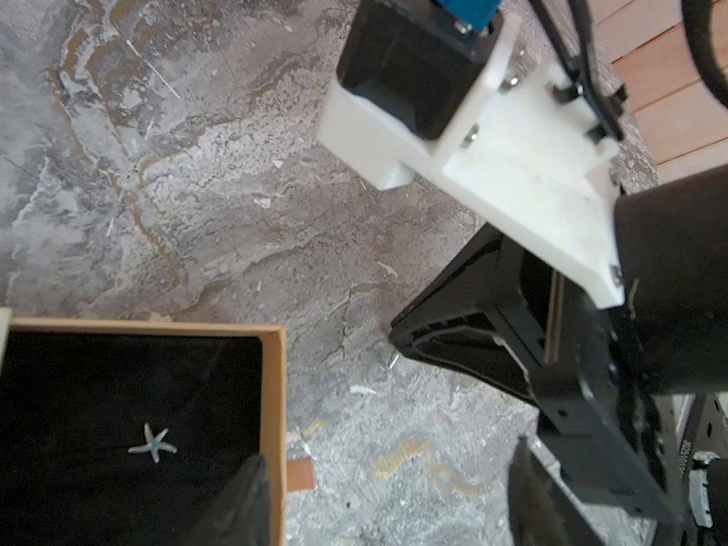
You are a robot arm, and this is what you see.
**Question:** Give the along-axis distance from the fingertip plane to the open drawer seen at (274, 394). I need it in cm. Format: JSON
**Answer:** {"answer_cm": 3.6}

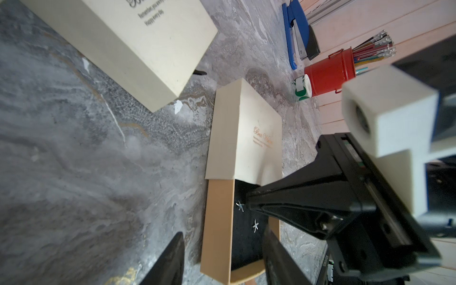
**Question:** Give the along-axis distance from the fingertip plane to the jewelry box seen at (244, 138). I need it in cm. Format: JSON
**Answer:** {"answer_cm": 6.6}

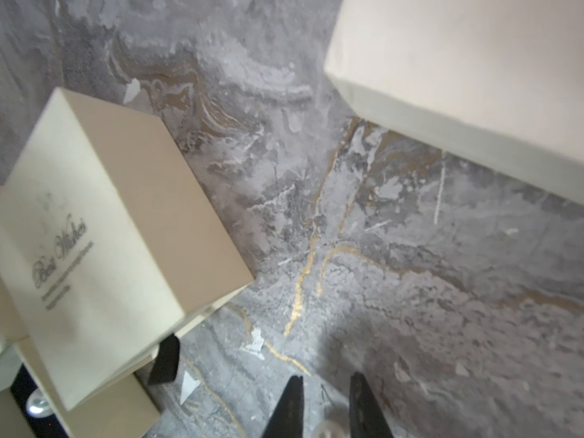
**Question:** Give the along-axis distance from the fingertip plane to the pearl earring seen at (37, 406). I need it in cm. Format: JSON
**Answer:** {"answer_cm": 1.7}

